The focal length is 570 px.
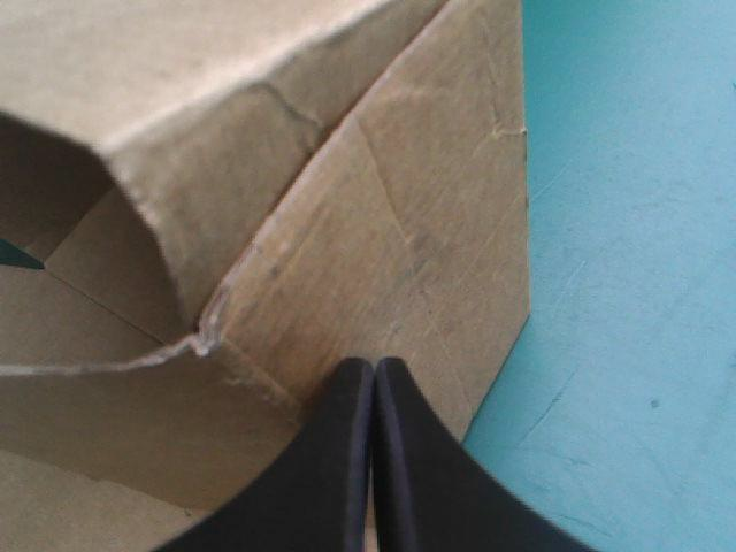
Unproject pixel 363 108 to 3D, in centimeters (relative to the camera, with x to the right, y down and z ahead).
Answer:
(-0.1, -2.5, 10.0)

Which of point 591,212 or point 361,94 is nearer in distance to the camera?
point 361,94

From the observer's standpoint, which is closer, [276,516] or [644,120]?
[276,516]

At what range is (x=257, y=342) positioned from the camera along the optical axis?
96 millimetres

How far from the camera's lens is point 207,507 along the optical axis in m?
0.247

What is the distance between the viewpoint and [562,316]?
10.05 inches

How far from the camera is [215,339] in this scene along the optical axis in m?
0.088

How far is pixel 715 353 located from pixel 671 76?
15.2cm

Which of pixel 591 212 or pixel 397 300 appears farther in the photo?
pixel 591 212

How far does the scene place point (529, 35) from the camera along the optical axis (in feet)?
1.124

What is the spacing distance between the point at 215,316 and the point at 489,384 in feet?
0.591

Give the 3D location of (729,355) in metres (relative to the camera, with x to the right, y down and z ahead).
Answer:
(0.146, 0.043, 0.231)

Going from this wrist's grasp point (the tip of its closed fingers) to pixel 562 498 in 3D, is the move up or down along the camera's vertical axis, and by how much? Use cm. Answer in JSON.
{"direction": "down", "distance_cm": 6.4}

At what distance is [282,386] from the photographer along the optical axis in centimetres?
10.6

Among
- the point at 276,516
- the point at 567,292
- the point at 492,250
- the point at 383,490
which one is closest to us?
the point at 276,516

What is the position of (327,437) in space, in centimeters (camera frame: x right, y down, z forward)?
(-0.6, 2.8, 8.6)

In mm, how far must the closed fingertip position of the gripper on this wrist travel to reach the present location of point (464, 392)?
101

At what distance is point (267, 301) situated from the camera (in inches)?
3.74

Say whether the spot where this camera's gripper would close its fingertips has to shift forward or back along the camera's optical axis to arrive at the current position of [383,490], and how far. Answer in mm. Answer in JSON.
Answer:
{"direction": "back", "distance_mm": 28}

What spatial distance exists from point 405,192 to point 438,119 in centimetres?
1.8

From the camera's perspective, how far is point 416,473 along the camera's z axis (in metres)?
0.077

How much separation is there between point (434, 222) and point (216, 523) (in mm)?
90

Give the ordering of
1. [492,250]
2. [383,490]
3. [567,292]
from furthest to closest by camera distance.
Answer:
[567,292]
[492,250]
[383,490]

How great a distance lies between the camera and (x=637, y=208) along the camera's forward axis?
27.1 centimetres

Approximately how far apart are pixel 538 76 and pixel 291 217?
0.272 m

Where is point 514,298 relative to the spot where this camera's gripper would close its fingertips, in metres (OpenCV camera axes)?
(0.058, -0.012, 0.107)

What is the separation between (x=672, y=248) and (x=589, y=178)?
0.170ft
